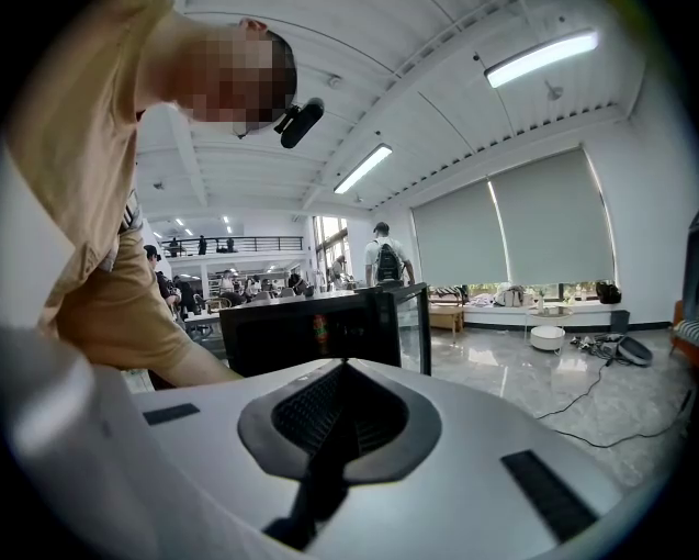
> Which of the two, the fridge seen at (327,328) or the point at (436,326), is further from the camera?
point at (436,326)
> distance from camera to the point at (295,224) (centimetres)? Roughly is fine. Just the number.
471
> What's the straight distance from the point at (295,224) over to the point at (425,136) (centimetres)? Roughly is fine. Just the number.
401
